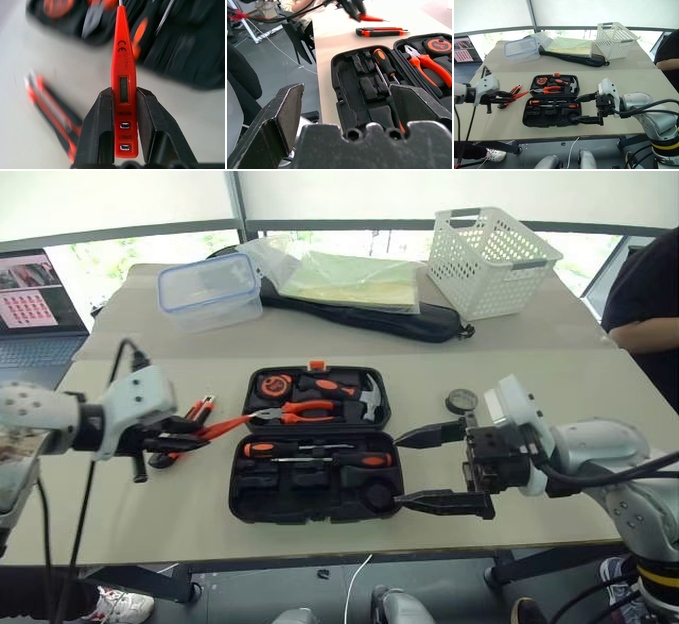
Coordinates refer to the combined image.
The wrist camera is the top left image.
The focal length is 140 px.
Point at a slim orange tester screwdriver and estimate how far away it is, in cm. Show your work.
Position in the image: (123, 84)
Edge pixels: (111, 79), (135, 78)
Size in the image = √((135 − 111)² + (79 − 78)²) = 24 px
Real size ≈ 1.6 cm
Distance = focal length × real size ÷ size in the image = 140 × 1.6 ÷ 24 = 9.3 cm
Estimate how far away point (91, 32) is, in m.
0.187
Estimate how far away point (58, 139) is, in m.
0.175
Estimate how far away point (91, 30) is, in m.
0.188
